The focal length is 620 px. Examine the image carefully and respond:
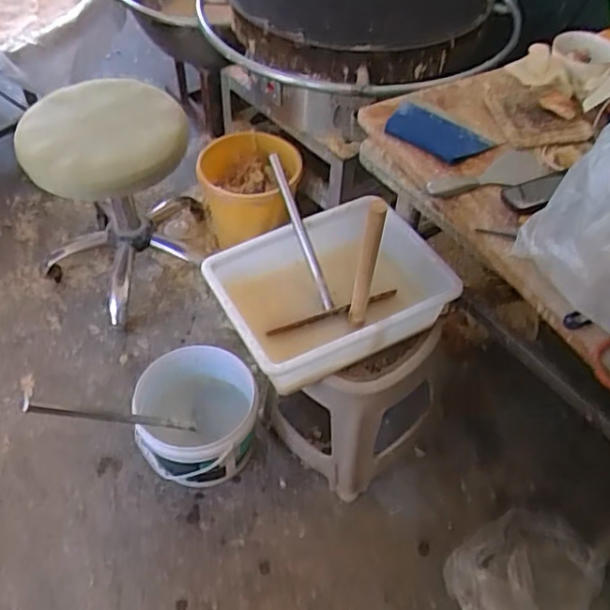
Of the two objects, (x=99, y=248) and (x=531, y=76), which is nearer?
(x=531, y=76)

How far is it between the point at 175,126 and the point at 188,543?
0.801m

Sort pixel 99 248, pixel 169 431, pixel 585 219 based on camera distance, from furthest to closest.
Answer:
pixel 99 248 → pixel 169 431 → pixel 585 219

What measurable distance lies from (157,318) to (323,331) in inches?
23.79

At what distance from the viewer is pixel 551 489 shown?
3.888 feet

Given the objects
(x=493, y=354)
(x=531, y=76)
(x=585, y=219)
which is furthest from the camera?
(x=493, y=354)

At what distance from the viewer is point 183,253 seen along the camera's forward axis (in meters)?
1.466

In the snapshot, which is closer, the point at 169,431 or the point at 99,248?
the point at 169,431

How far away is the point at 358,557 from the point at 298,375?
1.460 feet

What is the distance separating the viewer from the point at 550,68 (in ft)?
3.360

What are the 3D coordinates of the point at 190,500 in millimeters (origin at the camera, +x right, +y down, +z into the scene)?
(-221, 379, 1210)

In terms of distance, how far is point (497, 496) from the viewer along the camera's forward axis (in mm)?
1206

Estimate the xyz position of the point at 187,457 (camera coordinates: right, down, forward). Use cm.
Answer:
(-21.1, 27.4, 112.1)

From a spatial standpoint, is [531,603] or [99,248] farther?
[99,248]

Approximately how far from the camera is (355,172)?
1.308m

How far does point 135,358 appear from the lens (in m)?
1.411

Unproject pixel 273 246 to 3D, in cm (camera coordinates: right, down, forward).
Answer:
(-5.4, -10.0, 106.3)

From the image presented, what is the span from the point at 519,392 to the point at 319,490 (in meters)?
0.467

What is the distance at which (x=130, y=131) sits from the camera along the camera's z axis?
4.107 feet

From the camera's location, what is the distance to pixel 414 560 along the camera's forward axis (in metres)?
1.143

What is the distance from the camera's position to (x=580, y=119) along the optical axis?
97.6cm

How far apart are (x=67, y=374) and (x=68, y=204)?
53.2 cm

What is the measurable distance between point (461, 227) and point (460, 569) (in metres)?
0.584
